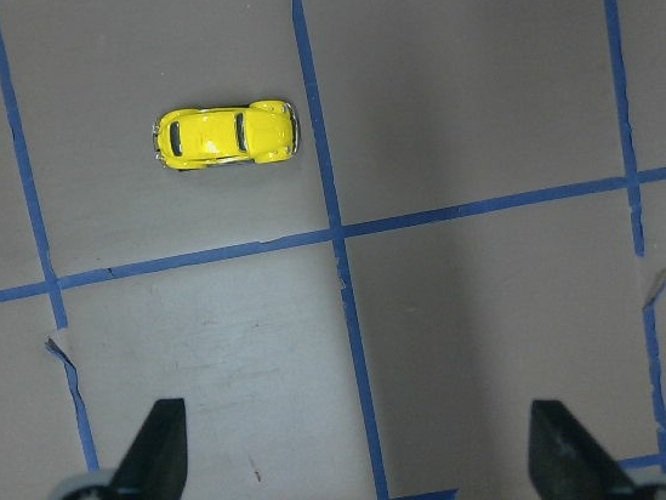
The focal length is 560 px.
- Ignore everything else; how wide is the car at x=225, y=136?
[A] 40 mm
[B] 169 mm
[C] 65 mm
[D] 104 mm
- A
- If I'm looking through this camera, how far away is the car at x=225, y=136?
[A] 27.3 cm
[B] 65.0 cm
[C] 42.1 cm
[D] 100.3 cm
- C
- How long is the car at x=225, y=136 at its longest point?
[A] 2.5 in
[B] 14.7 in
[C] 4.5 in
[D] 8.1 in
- C
